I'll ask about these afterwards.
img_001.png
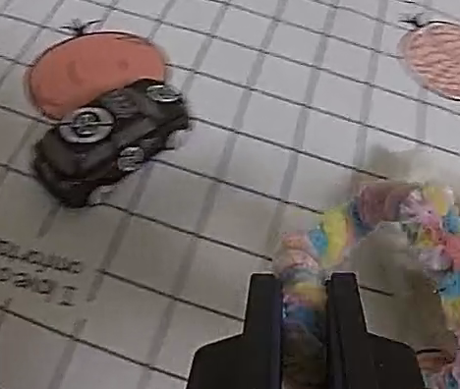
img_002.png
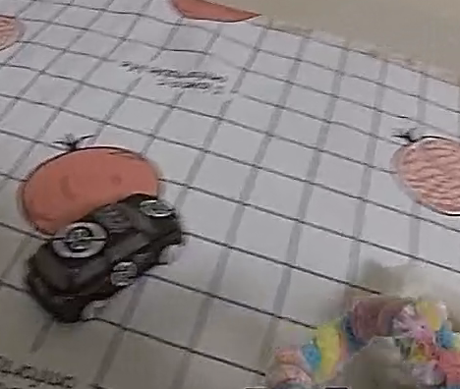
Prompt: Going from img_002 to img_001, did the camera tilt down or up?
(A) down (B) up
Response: (A)

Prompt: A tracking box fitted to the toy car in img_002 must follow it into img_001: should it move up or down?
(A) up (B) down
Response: (A)

